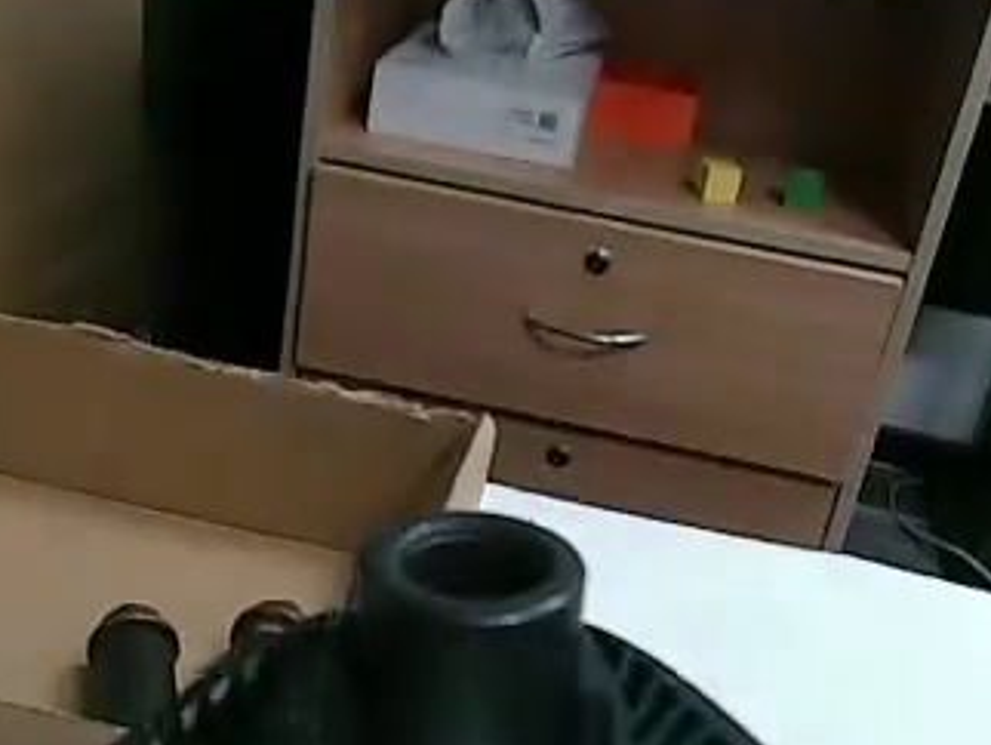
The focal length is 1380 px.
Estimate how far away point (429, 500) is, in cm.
40.5
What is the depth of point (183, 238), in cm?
191.5
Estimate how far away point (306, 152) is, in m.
1.333
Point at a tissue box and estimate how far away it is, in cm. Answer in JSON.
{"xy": [497, 106], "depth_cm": 134.4}
